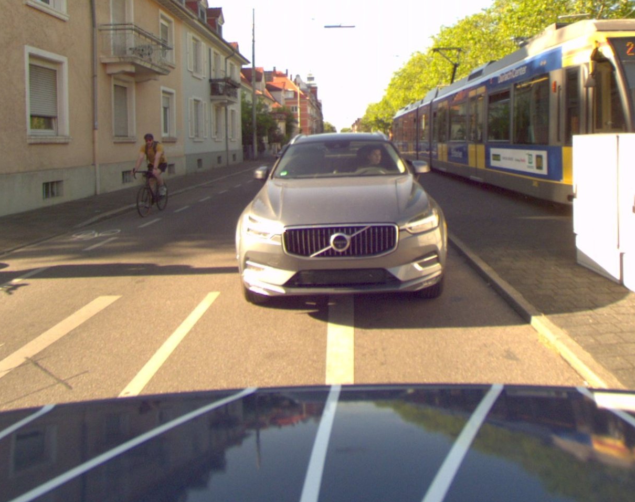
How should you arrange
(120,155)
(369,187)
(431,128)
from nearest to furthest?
(369,187) → (120,155) → (431,128)

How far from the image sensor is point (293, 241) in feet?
12.9

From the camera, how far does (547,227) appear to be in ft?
26.0

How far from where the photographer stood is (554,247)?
658 centimetres

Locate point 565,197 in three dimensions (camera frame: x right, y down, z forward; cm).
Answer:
(413, -87, 772)

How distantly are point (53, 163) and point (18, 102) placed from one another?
6.21 ft

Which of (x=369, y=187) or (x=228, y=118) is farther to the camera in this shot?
(x=228, y=118)

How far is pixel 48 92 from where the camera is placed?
11880 mm

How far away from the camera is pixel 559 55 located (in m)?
7.42

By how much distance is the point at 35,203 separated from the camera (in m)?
11.6

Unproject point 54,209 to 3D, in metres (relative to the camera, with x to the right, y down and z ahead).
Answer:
(-6.54, -1.10, 12.31)

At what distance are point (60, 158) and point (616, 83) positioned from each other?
12542 millimetres

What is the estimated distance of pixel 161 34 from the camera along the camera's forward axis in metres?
18.3

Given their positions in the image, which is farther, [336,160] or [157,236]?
[157,236]

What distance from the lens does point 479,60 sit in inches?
1589

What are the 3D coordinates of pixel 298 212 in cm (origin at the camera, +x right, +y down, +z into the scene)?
(-15, -35, 432)

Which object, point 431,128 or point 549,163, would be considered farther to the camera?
point 431,128

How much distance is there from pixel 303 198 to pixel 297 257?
46.2 inches

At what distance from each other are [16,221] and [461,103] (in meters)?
11.7

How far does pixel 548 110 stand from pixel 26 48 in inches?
449

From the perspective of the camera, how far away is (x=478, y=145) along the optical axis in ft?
39.4

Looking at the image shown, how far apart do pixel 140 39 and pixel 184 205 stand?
741 cm

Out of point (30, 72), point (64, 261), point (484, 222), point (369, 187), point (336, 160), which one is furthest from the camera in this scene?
point (30, 72)
